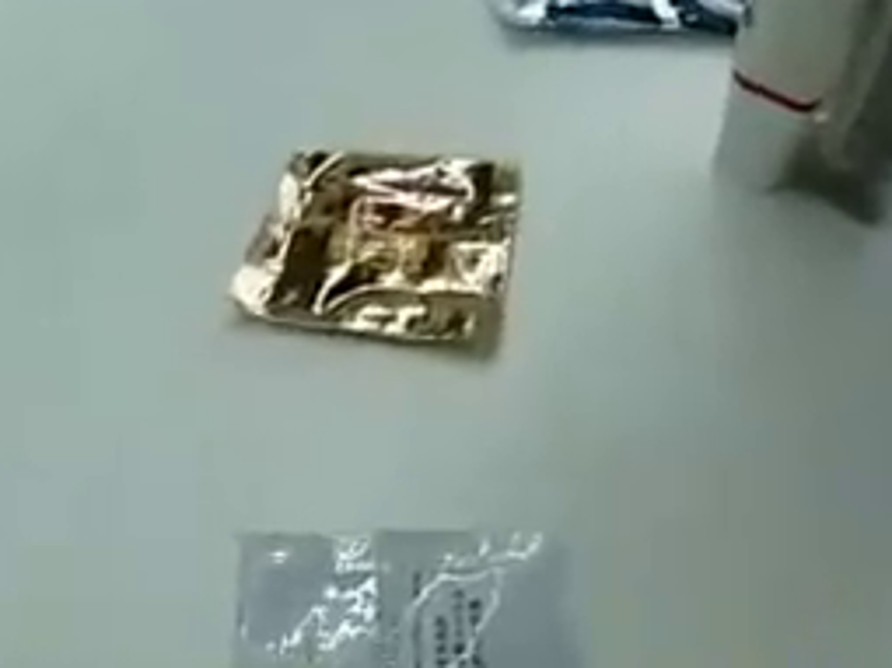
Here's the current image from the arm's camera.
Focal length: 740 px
### Edge to edge, how wide is the gold sachet? (Unit: cm) Answer in a sentence.
It's about 6.4 cm across.

### how far away is the gold sachet from the camera in this shot
(Unit: cm) Answer in a sentence.
The camera is 18.3 cm from the gold sachet.

